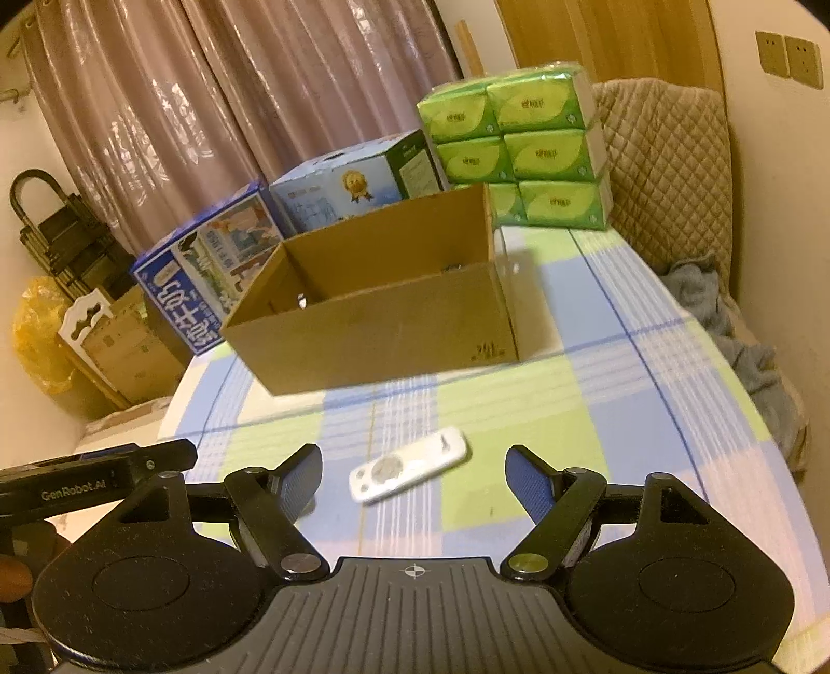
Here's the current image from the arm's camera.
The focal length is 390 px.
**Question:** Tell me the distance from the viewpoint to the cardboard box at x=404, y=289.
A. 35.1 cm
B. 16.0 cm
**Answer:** A

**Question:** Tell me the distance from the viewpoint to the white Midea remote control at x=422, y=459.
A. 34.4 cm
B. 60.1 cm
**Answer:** A

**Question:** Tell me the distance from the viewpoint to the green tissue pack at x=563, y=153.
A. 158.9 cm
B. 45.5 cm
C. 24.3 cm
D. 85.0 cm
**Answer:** B

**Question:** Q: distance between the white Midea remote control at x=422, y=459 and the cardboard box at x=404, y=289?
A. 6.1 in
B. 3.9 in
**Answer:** A

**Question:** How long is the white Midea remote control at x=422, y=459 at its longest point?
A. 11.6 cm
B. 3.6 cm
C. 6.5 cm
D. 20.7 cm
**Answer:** A

